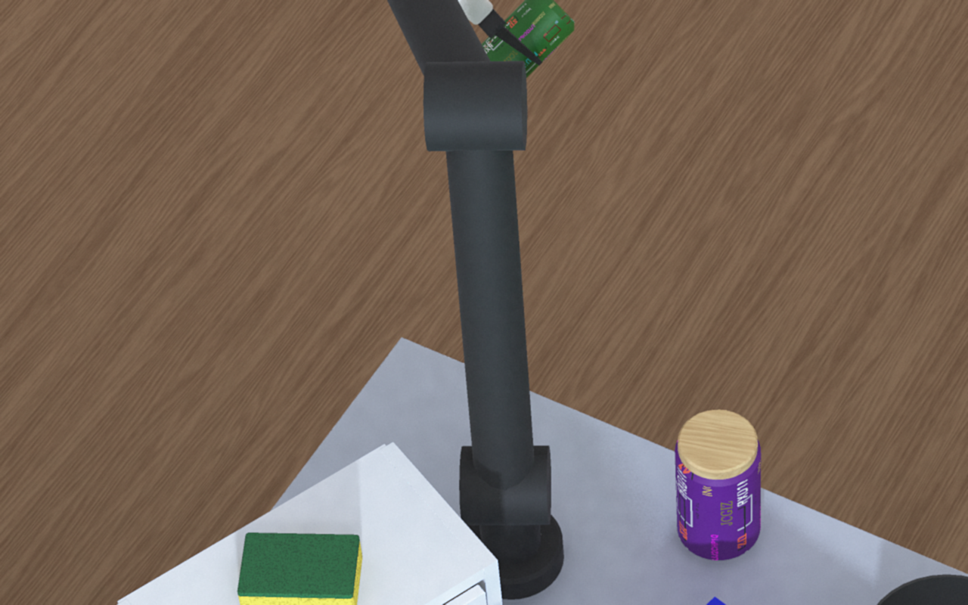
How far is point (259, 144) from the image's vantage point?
4.753 meters

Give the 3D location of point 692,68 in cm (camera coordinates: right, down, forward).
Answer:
(31.9, -35.9, 479.7)

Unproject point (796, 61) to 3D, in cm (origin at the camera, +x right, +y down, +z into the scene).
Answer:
(47.9, -36.9, 479.2)

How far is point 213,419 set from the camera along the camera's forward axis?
441.8 centimetres

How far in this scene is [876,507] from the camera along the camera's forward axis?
424.6 cm

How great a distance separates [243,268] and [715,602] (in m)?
1.671

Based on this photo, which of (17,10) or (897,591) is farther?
(17,10)

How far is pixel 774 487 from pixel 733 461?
121.2cm

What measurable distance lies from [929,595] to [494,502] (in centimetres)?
43.5

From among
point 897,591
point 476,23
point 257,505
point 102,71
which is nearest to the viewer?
point 897,591

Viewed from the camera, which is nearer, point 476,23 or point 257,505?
point 476,23

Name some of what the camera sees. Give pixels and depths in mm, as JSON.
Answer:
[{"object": "jar", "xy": [718, 485], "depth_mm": 3085}]

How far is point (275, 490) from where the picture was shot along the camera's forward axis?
4330mm

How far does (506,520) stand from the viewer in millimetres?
3089

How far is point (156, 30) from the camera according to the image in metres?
4.926

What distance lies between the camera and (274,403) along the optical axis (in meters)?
4.429

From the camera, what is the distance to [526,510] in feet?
10.089

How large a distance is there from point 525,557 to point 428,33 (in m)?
0.591
